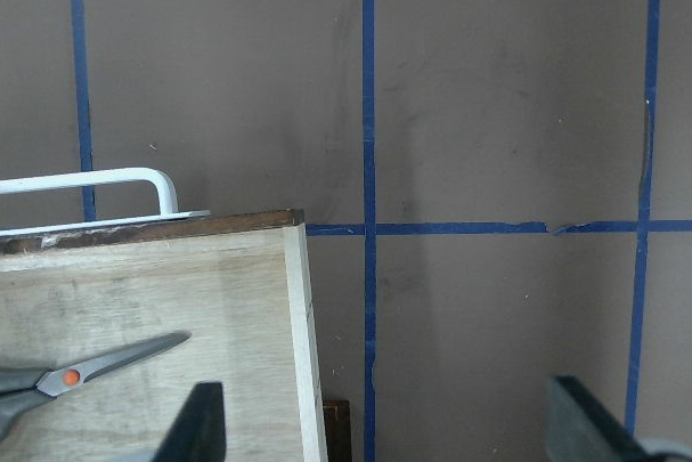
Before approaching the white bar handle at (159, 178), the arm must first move 4.9 in to the left and 2.1 in up.
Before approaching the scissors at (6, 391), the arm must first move 9.3 in to the left and 3.6 in down.
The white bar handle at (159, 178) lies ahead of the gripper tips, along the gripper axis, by 6.4 in.
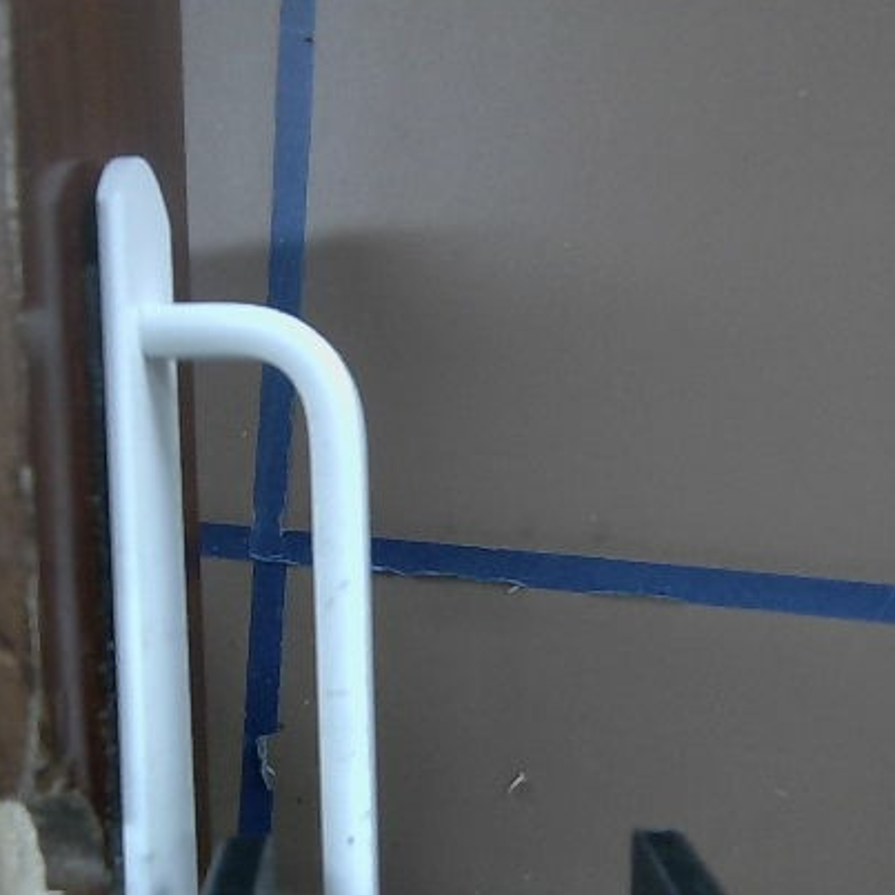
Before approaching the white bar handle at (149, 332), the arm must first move 1.7 in to the left and 3.3 in up.
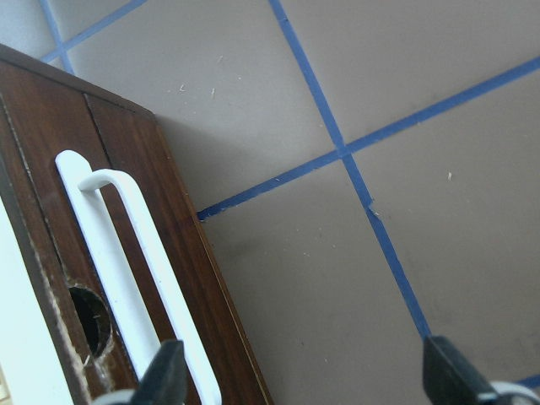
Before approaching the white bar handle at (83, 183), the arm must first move 5.0 in to the left and 2.4 in up.
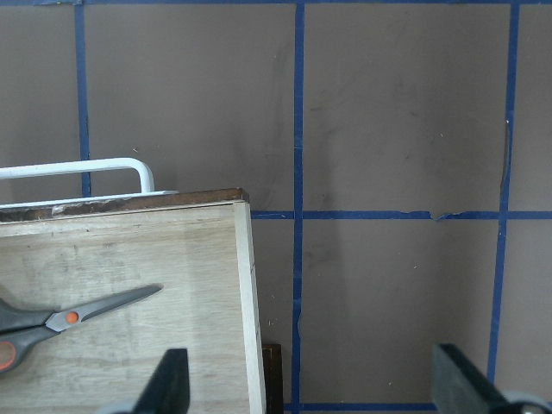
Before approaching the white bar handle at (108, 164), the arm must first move 5.8 in to the left and 3.0 in up.
